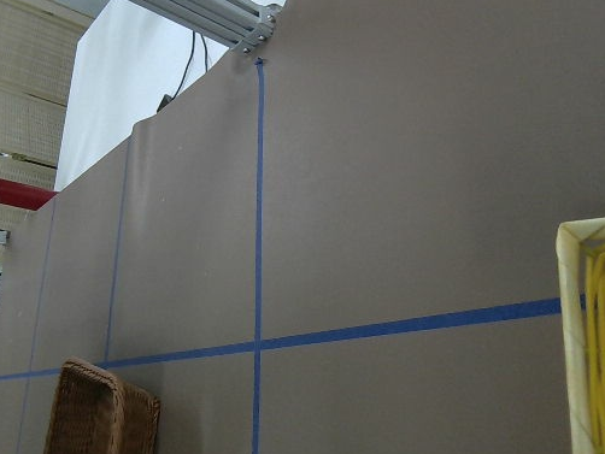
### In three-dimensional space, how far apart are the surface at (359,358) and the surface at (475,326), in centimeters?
11.3 cm

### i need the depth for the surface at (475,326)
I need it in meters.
0.400 m

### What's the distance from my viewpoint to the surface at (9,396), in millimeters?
1238 mm

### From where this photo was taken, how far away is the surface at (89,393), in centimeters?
83.4 cm

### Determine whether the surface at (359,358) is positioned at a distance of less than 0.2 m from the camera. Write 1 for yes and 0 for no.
0

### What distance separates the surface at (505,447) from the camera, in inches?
14.5 in

